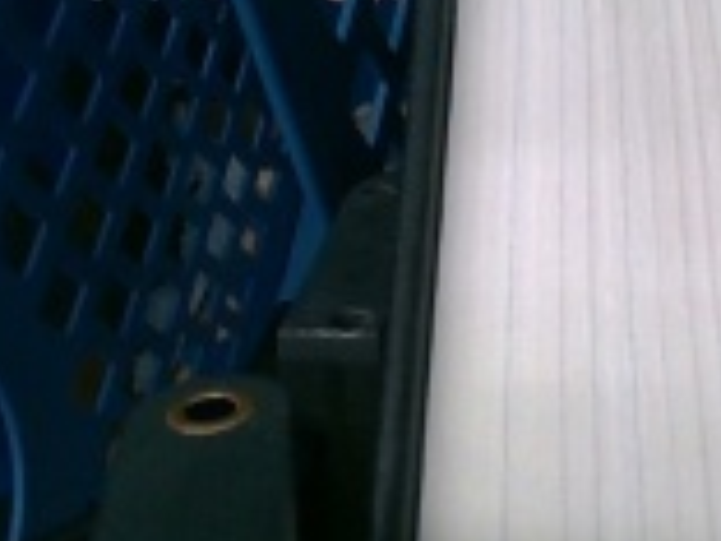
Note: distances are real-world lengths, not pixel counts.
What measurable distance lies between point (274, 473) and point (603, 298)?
2.5 cm

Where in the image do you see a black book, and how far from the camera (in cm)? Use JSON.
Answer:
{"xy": [690, 196], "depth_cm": 7.3}

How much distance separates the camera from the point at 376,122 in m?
0.15

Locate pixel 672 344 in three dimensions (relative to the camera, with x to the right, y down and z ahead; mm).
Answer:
(22, 5, 68)

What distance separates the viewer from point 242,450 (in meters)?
0.07

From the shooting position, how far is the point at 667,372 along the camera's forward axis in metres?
0.07

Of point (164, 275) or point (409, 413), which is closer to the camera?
point (409, 413)

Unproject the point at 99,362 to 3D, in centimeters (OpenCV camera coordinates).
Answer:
(-5.6, 2.0, 24.1)

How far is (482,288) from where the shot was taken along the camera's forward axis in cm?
7.3

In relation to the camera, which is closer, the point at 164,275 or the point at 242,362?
the point at 164,275

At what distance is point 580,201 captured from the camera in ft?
0.24

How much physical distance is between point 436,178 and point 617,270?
0.02 metres

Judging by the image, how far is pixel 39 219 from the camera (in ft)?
0.71

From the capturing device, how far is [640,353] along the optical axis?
0.07 m

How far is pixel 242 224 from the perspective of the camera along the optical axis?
0.30 metres

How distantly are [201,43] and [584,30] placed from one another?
0.677ft

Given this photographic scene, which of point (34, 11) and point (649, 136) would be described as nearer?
point (649, 136)

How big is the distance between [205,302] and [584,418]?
0.22 meters
